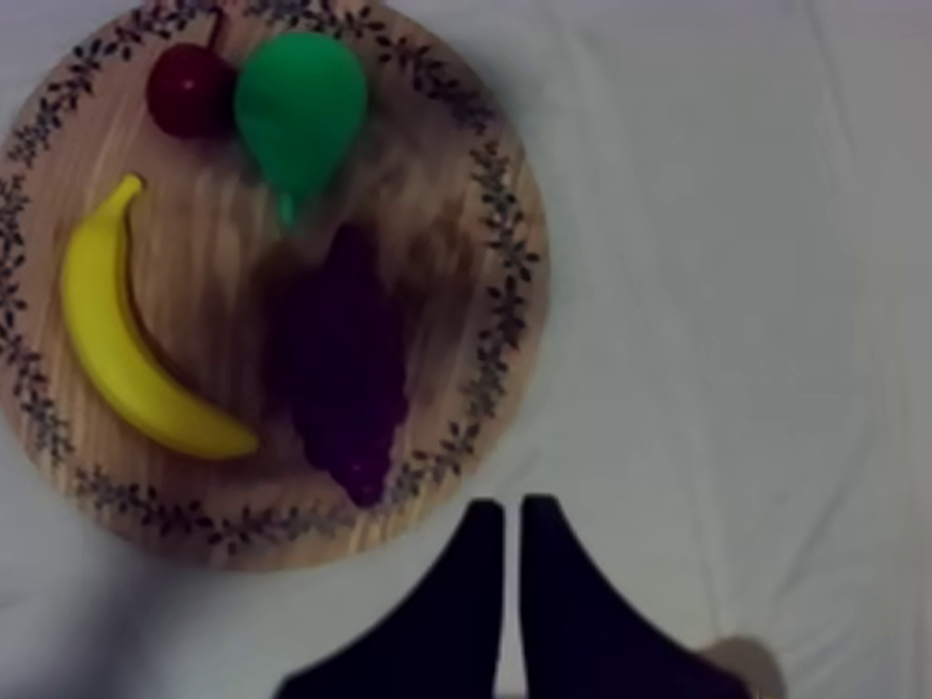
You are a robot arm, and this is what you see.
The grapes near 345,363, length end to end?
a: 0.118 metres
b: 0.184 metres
a: 0.118 metres
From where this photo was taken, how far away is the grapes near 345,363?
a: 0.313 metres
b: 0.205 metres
a: 0.313 metres
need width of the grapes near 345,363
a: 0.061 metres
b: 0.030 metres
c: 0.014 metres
a: 0.061 metres
